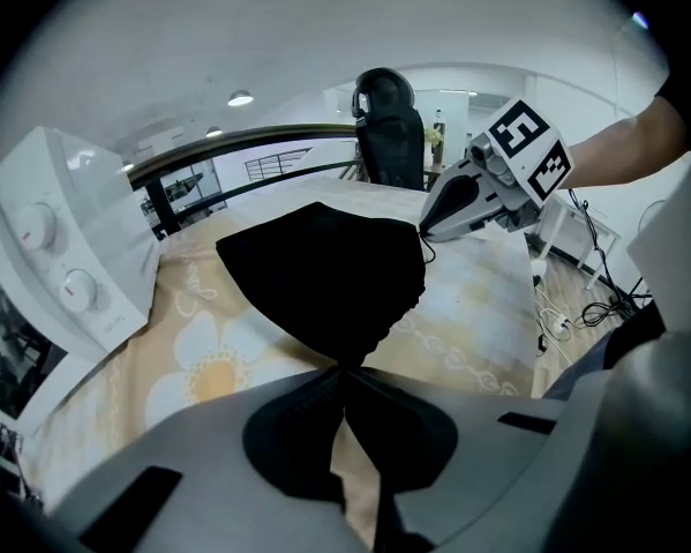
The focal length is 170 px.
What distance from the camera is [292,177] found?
0.796 metres

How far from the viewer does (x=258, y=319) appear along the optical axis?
15.6cm

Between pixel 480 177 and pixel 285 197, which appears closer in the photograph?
pixel 480 177

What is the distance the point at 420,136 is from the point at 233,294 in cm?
55.6

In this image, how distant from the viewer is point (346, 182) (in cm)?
62.6

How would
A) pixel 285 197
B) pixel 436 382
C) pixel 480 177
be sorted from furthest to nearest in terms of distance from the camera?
1. pixel 285 197
2. pixel 480 177
3. pixel 436 382

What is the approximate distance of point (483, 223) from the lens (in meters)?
0.167

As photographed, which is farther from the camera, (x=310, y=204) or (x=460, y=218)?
(x=310, y=204)

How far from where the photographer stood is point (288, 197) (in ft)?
1.686

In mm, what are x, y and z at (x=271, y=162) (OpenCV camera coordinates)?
(-2284, -3613, 4678)

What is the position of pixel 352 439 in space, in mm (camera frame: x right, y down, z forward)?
(6, 110, 92)

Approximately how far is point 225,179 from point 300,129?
676.5 cm

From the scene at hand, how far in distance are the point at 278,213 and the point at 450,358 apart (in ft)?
1.436

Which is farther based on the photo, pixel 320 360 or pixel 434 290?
pixel 434 290

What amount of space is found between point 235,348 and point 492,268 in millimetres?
311

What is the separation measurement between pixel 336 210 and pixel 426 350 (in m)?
0.315

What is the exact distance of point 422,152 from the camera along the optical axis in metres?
0.415

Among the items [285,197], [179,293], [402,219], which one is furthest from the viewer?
[285,197]

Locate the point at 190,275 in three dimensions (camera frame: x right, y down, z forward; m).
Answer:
(-0.247, -0.004, 0.223)

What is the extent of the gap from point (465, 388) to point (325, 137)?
3.655ft

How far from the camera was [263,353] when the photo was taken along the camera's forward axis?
12.8cm

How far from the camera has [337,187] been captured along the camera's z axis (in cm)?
56.8

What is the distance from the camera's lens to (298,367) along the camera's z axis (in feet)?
0.392
